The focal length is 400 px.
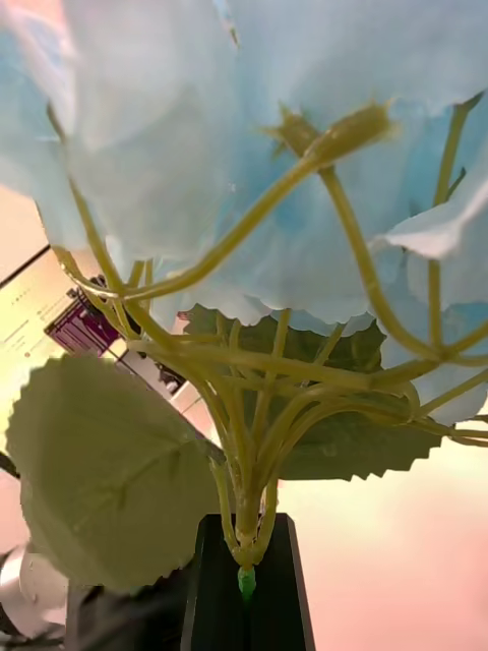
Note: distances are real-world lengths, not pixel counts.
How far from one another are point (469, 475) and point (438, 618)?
0.412ft

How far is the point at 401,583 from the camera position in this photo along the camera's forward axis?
35.7 centimetres

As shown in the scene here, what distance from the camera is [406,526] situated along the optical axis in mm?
389

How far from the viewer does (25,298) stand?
1872 millimetres

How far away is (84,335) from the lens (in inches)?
78.85

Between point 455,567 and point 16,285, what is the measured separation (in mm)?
1998

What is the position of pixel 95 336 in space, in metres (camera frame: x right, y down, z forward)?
(-0.732, 0.047, 2.033)

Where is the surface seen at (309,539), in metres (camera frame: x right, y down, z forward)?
(0.083, 0.248, 0.463)

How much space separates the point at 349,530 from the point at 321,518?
0.045m

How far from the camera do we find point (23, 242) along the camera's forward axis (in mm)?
1987

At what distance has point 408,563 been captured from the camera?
1.193 ft

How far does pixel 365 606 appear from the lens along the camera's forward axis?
1.197 feet

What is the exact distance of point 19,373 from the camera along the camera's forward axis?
1.782m

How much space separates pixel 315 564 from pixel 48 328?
179.2 cm

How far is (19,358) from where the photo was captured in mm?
1796

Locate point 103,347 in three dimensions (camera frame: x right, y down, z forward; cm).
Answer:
(-69.4, 10.5, 204.4)

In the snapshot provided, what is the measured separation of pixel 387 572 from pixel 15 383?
1794mm

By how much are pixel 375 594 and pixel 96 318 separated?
75.42 inches
